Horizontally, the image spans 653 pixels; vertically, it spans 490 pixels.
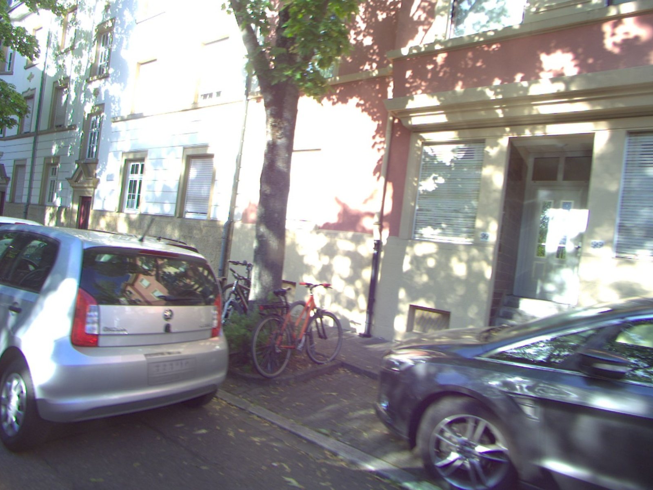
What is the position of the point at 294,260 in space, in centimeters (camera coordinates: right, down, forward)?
(-69, 33, 886)

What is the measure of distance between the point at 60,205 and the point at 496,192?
16.4 m

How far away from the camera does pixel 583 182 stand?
769 centimetres

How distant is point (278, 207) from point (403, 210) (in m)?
2.95

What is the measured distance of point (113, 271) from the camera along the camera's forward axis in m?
2.84

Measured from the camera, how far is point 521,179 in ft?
26.0

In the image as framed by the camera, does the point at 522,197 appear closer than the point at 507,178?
No

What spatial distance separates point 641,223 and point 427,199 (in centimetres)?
315

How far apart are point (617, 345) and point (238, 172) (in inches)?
353

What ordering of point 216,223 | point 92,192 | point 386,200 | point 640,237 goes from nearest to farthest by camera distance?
point 640,237
point 386,200
point 216,223
point 92,192

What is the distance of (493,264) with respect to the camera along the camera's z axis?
657 cm

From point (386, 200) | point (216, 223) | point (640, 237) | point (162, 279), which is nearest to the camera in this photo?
point (162, 279)

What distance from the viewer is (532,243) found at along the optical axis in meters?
8.09

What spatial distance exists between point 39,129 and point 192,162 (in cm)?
1097

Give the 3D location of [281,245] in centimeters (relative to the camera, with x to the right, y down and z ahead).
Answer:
(-61, 0, 555)

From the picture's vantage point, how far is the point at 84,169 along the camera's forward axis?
1473 centimetres

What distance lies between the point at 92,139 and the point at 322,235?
38.8 feet

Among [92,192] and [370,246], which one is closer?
[370,246]

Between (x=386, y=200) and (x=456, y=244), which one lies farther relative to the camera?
(x=386, y=200)

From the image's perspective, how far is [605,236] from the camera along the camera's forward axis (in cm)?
575

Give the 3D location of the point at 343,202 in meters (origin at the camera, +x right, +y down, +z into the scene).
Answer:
(0.36, -0.83, 8.30)

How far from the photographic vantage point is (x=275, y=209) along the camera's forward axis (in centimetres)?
542

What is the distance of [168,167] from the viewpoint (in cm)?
1198
